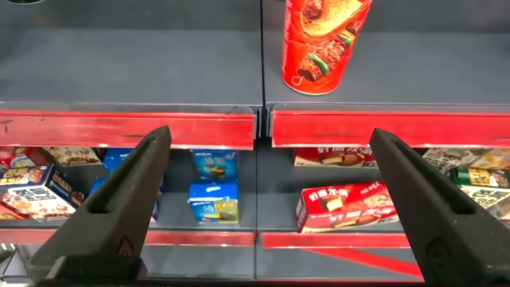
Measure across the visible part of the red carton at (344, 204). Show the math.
Actual size ≈ 9.1 cm
Edge pixels: (342, 184), (347, 226)
Size in pixels = √((347 - 342)² + (226 - 184)²) = 42 px
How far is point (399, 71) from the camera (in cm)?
29.3
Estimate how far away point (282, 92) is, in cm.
27.4
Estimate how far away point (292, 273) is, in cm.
70.7
